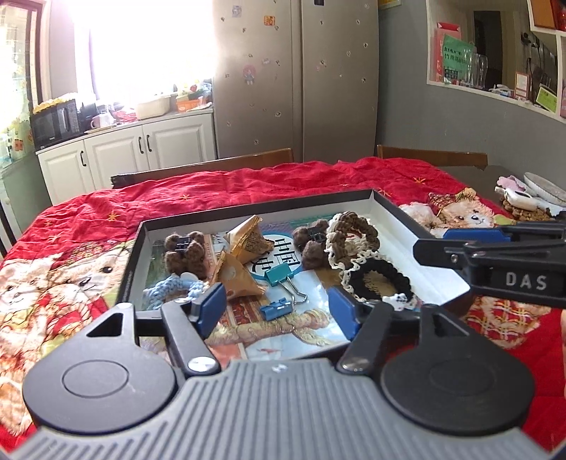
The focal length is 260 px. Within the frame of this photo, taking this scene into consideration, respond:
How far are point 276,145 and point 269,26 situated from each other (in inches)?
25.12

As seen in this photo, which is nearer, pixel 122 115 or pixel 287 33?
pixel 287 33

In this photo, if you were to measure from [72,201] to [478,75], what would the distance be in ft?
4.969

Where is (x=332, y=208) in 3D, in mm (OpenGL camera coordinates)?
(71, 22, -356)

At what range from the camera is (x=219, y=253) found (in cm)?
29.6

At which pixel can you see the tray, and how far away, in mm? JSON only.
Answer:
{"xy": [399, 212], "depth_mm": 311}

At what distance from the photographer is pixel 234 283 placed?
0.220m

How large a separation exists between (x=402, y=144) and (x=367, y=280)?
4.331 feet

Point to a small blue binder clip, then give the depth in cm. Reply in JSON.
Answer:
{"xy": [276, 309], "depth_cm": 21.9}

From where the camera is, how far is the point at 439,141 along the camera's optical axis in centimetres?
105.0

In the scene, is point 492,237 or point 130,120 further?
point 130,120

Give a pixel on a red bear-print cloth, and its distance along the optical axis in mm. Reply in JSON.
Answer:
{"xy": [70, 254], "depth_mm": 294}

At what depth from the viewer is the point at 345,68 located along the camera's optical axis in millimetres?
1203

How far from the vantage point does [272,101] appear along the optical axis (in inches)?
47.73

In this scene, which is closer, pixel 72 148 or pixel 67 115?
pixel 67 115

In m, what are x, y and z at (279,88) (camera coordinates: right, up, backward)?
(-0.004, 0.680, -1.188)

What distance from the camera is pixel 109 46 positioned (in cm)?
137.8

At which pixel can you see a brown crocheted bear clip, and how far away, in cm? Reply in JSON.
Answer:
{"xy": [186, 253], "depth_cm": 24.9}

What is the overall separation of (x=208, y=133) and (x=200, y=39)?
0.838 metres

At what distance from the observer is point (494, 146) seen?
29.39 inches

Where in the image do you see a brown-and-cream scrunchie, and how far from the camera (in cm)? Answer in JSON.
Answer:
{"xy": [353, 229], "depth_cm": 28.4}

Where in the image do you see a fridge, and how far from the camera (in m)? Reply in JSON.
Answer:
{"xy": [301, 78], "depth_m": 1.184}

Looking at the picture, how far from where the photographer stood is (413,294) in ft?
0.705
